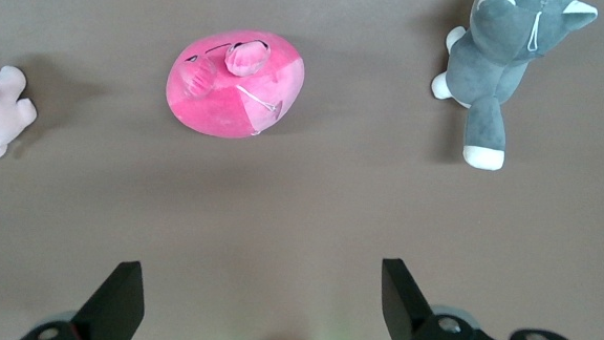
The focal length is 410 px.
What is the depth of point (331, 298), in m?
0.705
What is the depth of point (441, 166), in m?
0.660
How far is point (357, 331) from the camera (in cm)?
71.6
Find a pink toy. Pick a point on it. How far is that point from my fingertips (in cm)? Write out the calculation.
Where the fingertips would meet: at (263, 267), depth: about 16.4 cm
Pink toy: at (235, 84), depth: about 48.9 cm
Ahead = object depth - fingertip depth = 48.9 - 16.4 = 32.5 cm
Right of the fingertips: about -5.5 cm
Down from the fingertips: about -10.1 cm
Total distance = sqrt(ahead^2 + right^2 + down^2) = sqrt(32.5^2 + (-5.5)^2 + (-10.1)^2) = 34.5 cm
